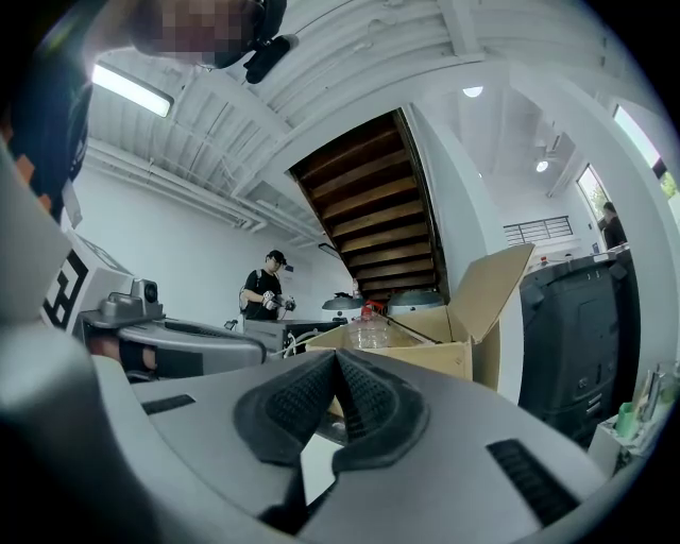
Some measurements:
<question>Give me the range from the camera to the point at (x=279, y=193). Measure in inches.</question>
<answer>around 87.0 in</answer>
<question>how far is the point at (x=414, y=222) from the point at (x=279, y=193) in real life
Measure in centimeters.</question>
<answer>around 194.9 cm</answer>
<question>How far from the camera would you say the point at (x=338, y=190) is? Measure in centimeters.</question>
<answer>around 179.5 cm</answer>
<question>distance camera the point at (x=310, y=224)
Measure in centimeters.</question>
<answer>around 297.3 cm</answer>
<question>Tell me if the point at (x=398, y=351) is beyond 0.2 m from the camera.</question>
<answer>yes</answer>
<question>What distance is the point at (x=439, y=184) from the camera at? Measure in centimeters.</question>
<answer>around 121.3 cm</answer>
